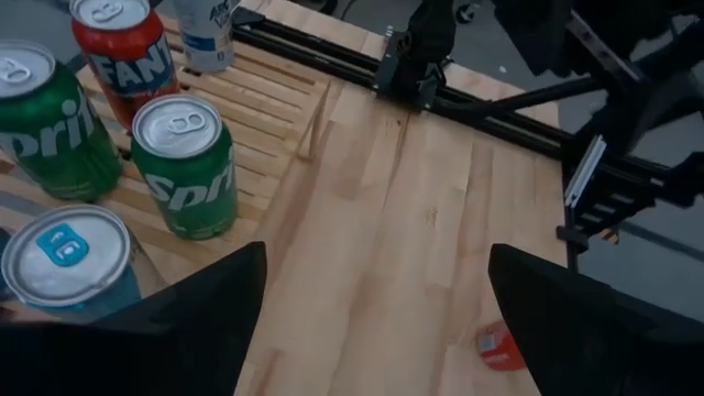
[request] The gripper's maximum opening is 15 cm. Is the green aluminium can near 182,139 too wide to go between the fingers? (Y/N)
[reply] N
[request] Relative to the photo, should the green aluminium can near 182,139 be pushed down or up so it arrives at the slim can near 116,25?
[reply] up
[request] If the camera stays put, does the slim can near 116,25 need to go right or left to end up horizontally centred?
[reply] right
